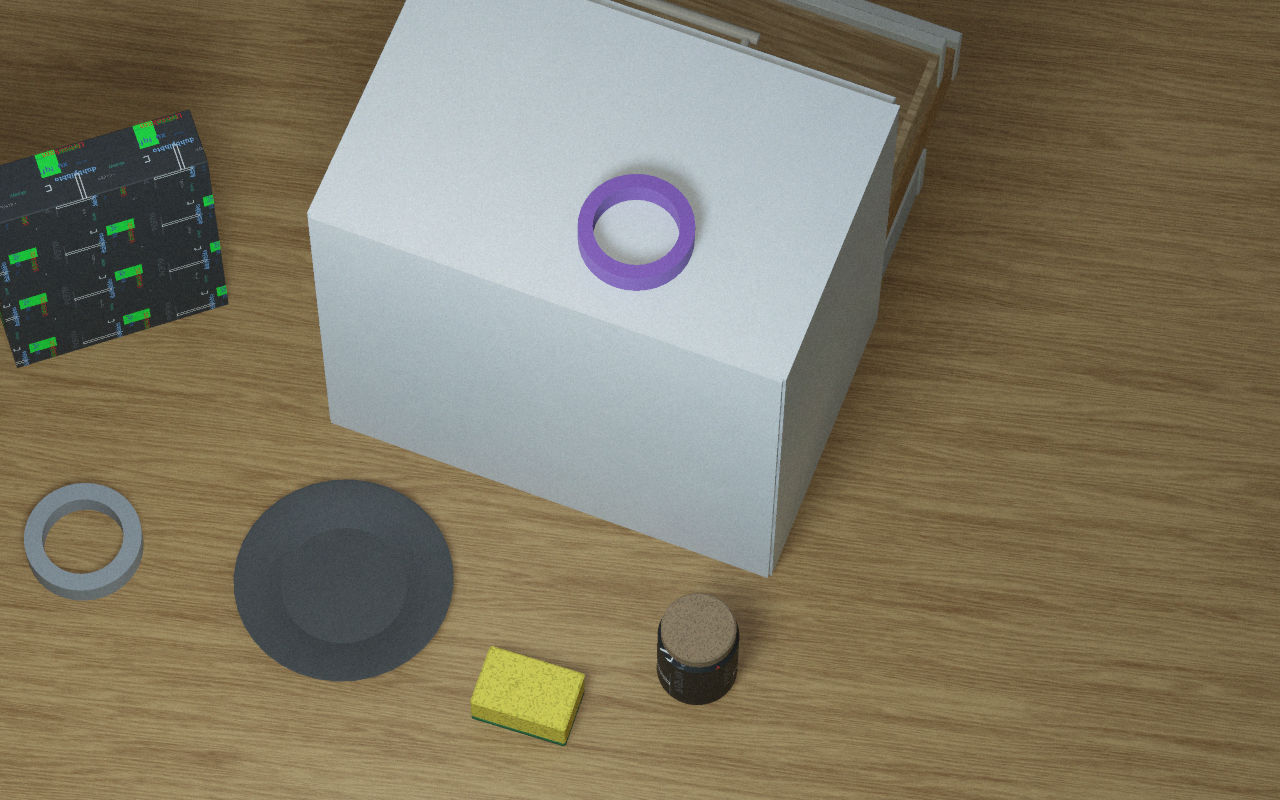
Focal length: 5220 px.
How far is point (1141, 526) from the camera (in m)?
4.906
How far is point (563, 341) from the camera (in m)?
4.592
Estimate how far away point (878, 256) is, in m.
4.839
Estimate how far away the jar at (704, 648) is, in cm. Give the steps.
Physical size ≈ 7.4 cm
Edges: (657, 648), (738, 648)
Size in the image = 738 - 657 = 81 px
Distance = focal length × physical size / size in the image = 5220 × 7.4 / 81 = 476.9 cm
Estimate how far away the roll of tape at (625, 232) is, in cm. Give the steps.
Physical size ≈ 10.1 cm
Edges: (578, 232), (694, 232)
Size in the image = 694 - 578 = 116 px
Distance = focal length × physical size / size in the image = 5220 × 10.1 / 116 = 454.5 cm
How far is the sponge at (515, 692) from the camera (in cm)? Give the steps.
Physical size ≈ 9.5 cm
Edges: (478, 681), (577, 711)
Size in the image = √((577 - 478)² + (711 - 681)²) = 103 px
Distance = focal length × physical size / size in the image = 5220 × 9.5 / 103 = 481.5 cm
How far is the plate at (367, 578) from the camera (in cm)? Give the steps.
Physical size ≈ 20.3 cm
Edges: (234, 586), (452, 574)
Size in the image = √((452 - 234)² + (586 - 574)²) = 218 px
Distance = focal length × physical size / size in the image = 5220 × 20.3 / 218 = 486.1 cm
